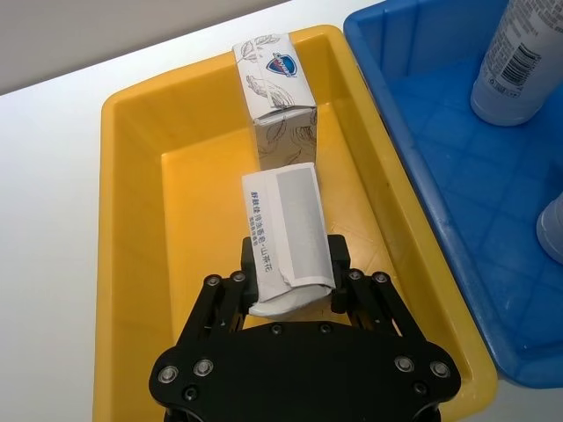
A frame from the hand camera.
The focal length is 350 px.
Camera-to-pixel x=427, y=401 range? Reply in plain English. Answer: The depth is 8.8 cm.
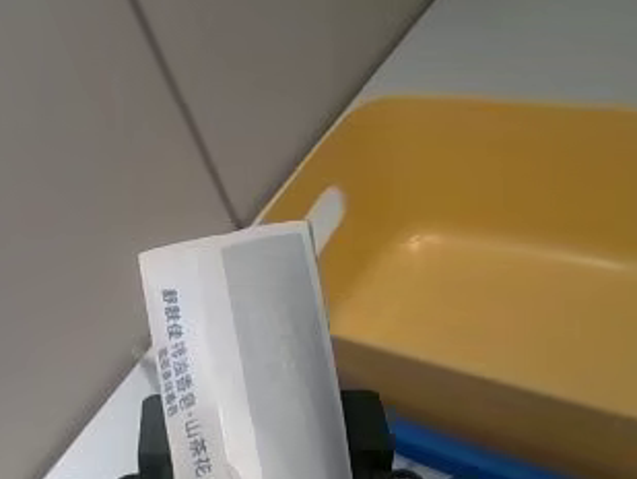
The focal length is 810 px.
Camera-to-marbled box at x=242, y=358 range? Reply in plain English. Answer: The depth is 15.3 cm.
